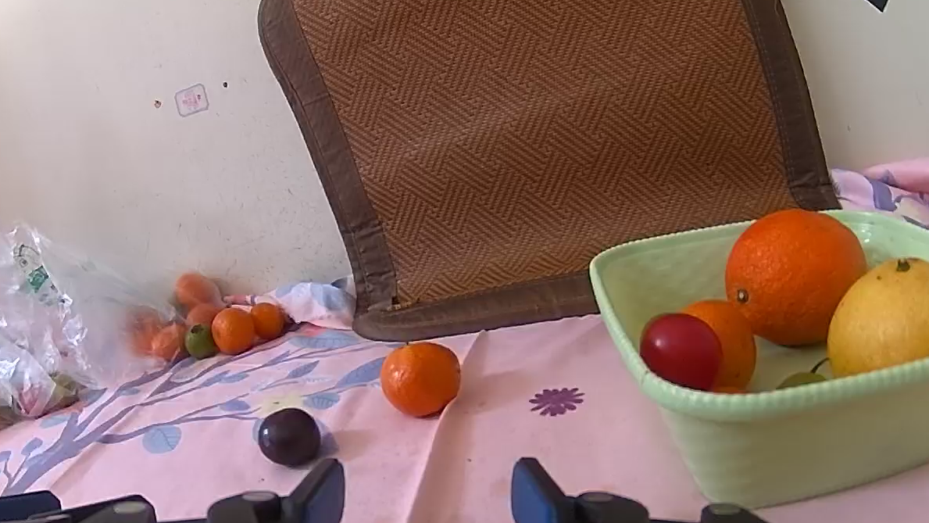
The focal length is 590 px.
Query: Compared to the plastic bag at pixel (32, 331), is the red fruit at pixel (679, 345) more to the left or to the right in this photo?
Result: Right.
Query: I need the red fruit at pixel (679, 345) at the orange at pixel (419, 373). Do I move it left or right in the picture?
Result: Left.
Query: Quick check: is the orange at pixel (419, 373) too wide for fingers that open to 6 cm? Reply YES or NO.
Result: NO.
